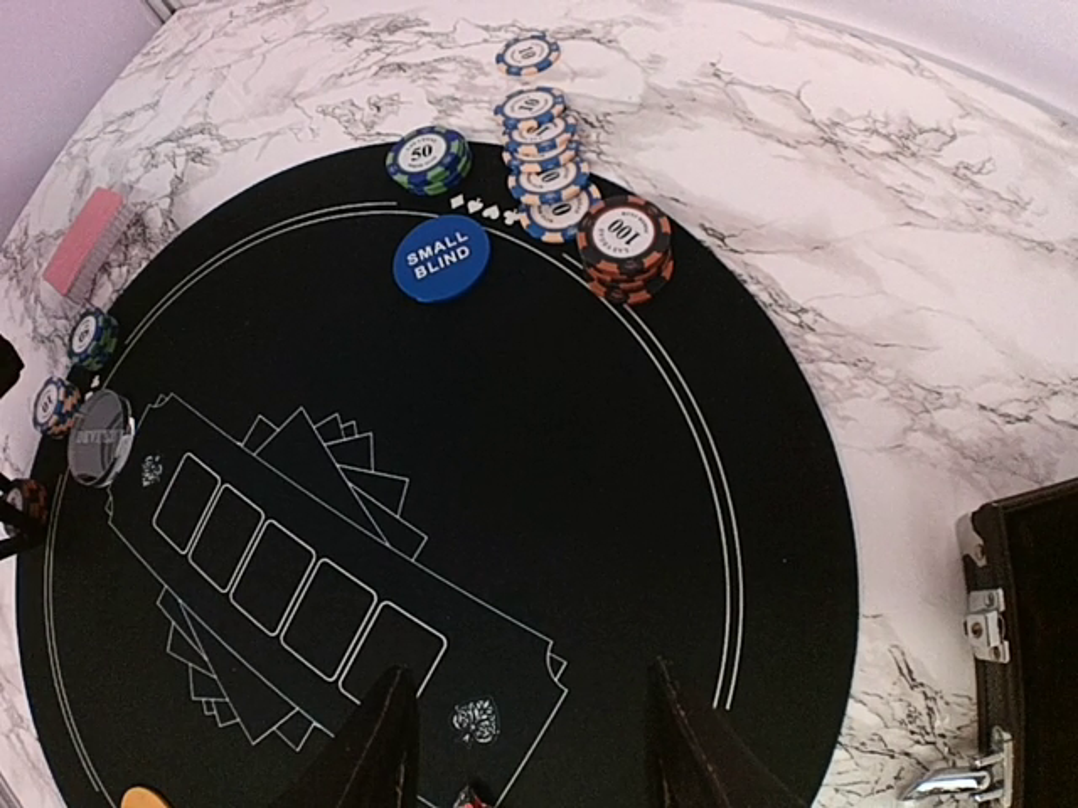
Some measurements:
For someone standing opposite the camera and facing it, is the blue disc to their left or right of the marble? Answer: Right
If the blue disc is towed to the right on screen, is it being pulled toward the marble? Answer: Yes
